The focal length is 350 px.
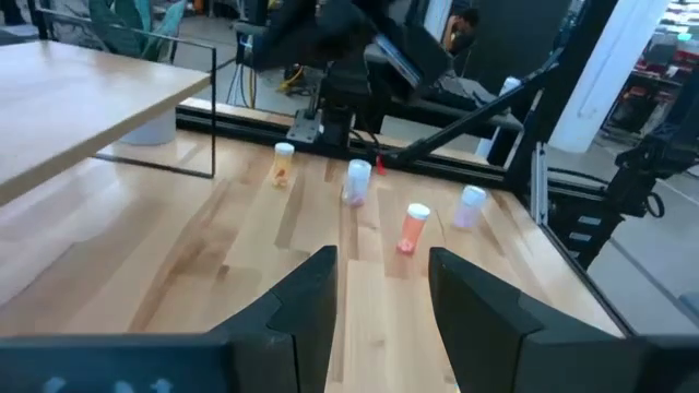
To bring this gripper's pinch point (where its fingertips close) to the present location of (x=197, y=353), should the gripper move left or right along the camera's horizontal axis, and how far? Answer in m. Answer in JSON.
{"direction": "left", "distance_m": 0.026}

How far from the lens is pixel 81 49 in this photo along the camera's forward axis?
41.6 cm

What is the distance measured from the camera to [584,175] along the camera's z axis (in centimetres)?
81.1

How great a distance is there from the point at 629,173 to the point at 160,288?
2.735 feet

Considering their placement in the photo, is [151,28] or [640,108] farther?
[640,108]

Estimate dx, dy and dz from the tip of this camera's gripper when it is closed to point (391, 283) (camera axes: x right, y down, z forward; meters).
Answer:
(0.033, 0.074, 0.284)

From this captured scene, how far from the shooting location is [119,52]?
1.524 feet

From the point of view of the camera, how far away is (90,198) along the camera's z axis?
1.353 feet

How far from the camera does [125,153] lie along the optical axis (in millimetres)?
513

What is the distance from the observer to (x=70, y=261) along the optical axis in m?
0.327

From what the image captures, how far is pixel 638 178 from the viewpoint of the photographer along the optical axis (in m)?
0.691

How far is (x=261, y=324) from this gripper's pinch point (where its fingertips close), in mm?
55

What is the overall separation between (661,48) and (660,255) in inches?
109.05

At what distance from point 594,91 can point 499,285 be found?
4188 mm

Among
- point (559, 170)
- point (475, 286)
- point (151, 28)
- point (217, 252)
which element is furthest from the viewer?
point (559, 170)

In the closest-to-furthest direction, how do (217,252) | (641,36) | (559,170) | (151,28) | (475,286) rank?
(475,286)
(217,252)
(151,28)
(559,170)
(641,36)

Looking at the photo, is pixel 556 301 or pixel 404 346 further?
pixel 556 301

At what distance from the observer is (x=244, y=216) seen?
0.443 metres

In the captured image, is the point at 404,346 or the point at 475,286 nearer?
the point at 475,286

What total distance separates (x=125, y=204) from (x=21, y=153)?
226 mm

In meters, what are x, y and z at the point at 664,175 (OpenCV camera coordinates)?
(0.593, -0.047, 0.664)

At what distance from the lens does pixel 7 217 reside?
14.10 inches

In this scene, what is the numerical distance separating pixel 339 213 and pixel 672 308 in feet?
7.452

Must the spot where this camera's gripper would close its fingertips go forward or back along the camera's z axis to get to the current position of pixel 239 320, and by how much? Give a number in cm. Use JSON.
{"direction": "back", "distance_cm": 4.7}

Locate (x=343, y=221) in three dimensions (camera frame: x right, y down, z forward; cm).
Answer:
(-1.2, 2.9, 48.2)

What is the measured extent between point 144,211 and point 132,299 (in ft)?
0.456

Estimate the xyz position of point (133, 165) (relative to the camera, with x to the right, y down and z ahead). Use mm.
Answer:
(-307, -48, 492)
